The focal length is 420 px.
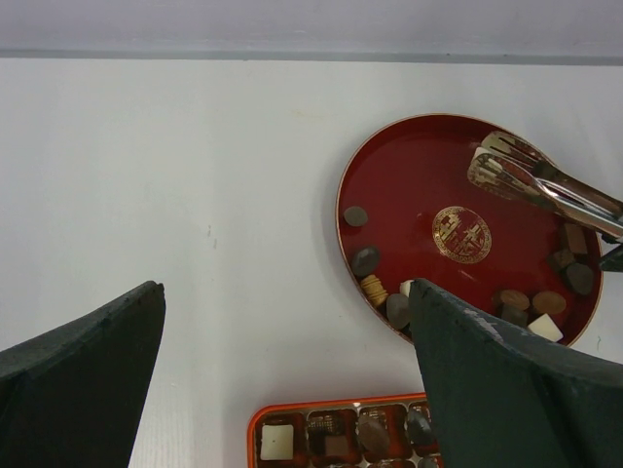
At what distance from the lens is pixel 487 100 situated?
0.58m

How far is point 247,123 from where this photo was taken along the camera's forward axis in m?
0.50

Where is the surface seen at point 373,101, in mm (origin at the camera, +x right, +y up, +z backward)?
(78, 169, -544)

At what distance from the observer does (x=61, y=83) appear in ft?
1.59

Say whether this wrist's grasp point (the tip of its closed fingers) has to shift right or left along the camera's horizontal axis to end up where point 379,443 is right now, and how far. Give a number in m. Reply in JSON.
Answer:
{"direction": "right", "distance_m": 0.067}

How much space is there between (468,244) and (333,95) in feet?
0.81

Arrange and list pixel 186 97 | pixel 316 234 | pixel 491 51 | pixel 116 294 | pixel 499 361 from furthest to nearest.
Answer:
pixel 491 51, pixel 186 97, pixel 316 234, pixel 116 294, pixel 499 361

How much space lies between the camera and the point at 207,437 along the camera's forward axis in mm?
364

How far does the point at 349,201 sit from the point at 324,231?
0.05 meters

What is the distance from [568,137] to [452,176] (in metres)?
0.19

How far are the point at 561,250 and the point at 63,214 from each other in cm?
55.1

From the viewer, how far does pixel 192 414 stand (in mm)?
368

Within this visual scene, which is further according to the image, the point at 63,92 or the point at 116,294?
the point at 63,92

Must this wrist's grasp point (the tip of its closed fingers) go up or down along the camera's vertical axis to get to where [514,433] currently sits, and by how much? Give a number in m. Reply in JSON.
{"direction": "down", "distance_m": 0.019}

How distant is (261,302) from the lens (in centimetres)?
41.8

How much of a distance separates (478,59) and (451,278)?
35.1 centimetres

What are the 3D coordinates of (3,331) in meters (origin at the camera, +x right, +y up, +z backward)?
(-0.283, -0.090, -0.369)

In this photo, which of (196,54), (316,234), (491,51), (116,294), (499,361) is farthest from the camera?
(491,51)

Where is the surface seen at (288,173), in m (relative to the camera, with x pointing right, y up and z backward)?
(-0.027, 0.070, -0.483)

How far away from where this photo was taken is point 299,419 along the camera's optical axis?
35.8cm

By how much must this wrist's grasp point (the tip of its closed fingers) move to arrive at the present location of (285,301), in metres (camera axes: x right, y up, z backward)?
(-0.017, -0.049, -0.274)

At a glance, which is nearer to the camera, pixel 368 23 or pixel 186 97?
pixel 186 97

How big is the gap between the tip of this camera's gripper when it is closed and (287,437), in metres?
0.26

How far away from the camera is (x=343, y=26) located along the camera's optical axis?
0.56m

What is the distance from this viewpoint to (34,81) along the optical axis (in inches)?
18.84

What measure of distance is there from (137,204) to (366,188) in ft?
0.83

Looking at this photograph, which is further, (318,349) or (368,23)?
(368,23)
